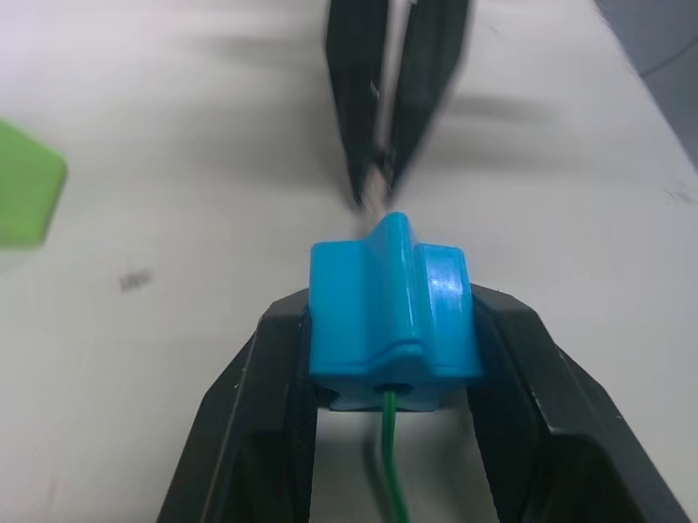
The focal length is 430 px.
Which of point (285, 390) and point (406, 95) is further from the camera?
point (406, 95)

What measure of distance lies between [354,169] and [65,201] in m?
0.08

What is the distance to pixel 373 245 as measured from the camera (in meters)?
0.08

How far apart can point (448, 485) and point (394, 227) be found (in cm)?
5.1

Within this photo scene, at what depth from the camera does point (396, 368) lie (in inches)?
2.78

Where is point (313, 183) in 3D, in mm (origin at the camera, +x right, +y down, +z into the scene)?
(-10, -22, 121)

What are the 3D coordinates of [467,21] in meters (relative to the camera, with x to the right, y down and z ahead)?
(0.028, -0.057, 0.101)

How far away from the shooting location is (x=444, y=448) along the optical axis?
85mm

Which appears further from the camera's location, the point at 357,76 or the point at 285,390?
the point at 357,76

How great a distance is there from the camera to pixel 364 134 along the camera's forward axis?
0.361ft

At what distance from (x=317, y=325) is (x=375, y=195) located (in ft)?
0.15

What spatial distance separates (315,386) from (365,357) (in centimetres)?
1.3

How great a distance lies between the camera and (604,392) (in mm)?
63

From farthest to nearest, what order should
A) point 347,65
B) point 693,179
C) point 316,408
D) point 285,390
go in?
point 693,179
point 347,65
point 316,408
point 285,390

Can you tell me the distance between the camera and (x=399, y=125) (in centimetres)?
10.7

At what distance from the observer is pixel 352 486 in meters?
0.08

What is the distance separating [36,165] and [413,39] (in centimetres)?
10.5

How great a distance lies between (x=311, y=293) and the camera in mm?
82

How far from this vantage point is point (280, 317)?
0.251ft

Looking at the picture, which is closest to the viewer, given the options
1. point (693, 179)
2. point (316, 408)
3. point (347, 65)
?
point (316, 408)

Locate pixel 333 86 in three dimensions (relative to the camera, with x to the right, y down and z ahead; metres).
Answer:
(-0.004, -0.044, 0.108)

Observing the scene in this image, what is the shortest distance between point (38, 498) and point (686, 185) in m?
0.18

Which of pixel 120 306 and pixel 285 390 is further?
pixel 120 306
